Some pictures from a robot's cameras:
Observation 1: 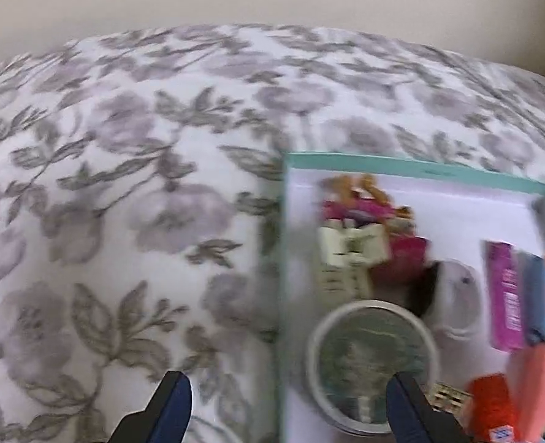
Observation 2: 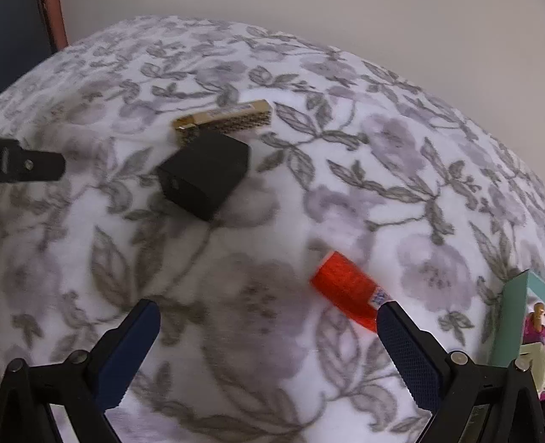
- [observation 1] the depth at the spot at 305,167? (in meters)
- approx. 0.261 meters
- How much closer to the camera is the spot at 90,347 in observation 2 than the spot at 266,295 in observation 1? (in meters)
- 0.116 meters
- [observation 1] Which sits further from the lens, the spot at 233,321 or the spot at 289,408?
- the spot at 233,321
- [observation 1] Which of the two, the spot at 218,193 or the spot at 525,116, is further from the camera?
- the spot at 525,116
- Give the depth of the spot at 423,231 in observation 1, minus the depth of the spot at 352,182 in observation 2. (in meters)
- 0.063 meters
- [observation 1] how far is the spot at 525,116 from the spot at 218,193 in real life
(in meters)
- approx. 0.358 meters
